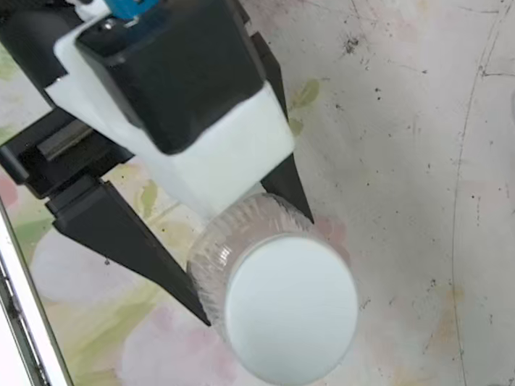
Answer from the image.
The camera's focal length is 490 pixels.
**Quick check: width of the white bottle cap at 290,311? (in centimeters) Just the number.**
4

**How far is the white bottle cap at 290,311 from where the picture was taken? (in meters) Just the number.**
0.14

